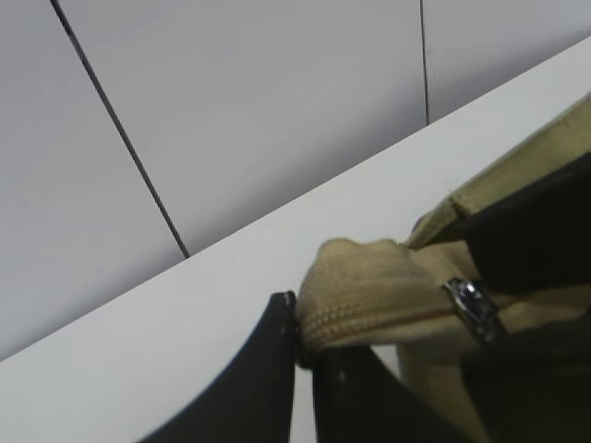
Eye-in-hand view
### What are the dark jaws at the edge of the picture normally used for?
Gripping and picking things up

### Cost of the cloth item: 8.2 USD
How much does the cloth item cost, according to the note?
The cloth item costs 8.2 USD.

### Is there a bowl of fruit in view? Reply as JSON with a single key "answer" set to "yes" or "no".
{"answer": "no"}

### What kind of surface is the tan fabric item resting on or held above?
It is at a plain, smooth white surface, with pale grey panels behind it.

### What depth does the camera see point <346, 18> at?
19.8 inches

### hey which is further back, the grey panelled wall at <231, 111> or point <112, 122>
the grey panelled wall at <231, 111>

